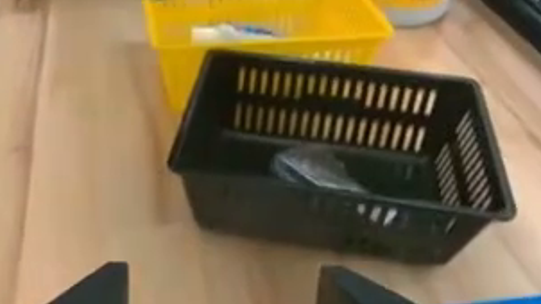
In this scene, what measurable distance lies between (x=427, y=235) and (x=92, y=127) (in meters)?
0.213

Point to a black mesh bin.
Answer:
(337,154)

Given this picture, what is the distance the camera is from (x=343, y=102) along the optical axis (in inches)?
14.17

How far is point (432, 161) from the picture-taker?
36.2 centimetres

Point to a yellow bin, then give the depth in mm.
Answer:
(266, 20), 464 mm

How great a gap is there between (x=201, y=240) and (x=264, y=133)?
3.75 inches

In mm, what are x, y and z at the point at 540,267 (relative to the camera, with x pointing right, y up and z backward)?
(137, -60, -320)

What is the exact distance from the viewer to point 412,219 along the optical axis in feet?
0.912

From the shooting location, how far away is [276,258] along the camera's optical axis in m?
0.302

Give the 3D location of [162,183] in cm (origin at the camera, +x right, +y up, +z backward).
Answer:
(-6.4, -1.8, -33.5)

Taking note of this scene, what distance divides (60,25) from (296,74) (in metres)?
0.225

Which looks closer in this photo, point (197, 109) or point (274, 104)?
point (197, 109)

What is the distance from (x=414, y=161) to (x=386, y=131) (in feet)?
0.083

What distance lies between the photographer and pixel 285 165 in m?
0.343

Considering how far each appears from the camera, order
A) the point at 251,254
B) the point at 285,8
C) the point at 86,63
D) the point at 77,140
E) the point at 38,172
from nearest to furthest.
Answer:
the point at 251,254 < the point at 38,172 < the point at 77,140 < the point at 86,63 < the point at 285,8

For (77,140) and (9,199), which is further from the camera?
(77,140)

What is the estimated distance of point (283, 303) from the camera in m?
0.281

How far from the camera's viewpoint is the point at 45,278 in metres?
0.273

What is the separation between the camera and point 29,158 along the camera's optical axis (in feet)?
1.110
